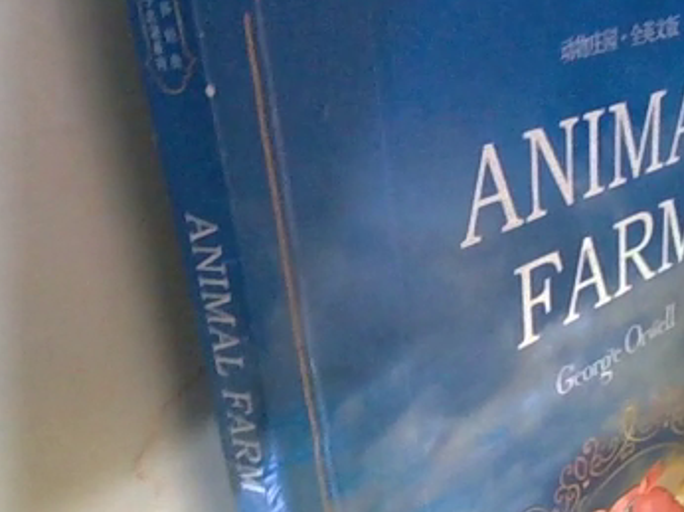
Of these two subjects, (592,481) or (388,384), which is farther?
(592,481)

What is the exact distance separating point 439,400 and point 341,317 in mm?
24

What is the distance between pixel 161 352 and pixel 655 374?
0.309 ft

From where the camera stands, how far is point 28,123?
0.261ft

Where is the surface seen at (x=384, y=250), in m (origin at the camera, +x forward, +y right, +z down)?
(0.093, 0.005, -0.001)

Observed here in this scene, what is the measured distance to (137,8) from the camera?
0.248 feet

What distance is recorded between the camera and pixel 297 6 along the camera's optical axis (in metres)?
0.079

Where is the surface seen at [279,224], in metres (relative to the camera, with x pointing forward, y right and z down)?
(0.082, -0.007, -0.003)

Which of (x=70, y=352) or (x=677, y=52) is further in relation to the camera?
(x=677, y=52)

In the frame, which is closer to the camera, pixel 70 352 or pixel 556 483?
pixel 70 352

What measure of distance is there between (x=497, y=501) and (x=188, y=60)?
8.1 cm

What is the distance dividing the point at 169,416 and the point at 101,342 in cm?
1.3

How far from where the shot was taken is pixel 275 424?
0.087 metres

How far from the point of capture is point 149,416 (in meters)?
0.093

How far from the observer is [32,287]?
0.082 m

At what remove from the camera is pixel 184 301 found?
3.70 inches

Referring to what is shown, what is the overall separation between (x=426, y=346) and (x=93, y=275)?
0.139ft

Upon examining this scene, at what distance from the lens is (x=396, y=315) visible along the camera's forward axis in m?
0.096

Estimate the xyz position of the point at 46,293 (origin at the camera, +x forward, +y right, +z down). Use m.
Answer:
(0.083, -0.032, 0.004)

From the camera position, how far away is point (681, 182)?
0.445 ft
